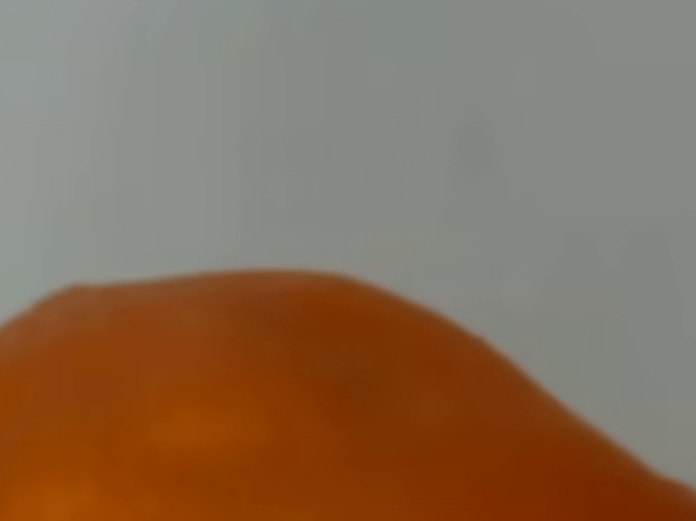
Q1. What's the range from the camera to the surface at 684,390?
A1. 9.9 inches

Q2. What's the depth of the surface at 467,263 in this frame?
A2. 9.5 inches

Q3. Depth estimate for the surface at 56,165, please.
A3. 9.1 inches

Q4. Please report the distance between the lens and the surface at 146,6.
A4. 9.0 inches

